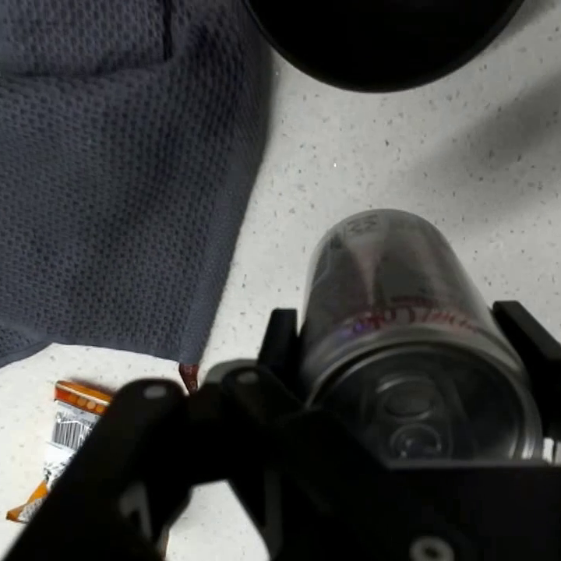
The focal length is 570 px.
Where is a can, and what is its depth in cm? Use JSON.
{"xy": [411, 367], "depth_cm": 11.7}
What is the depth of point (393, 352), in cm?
11.6
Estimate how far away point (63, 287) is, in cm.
33.2
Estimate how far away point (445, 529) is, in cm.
7.4
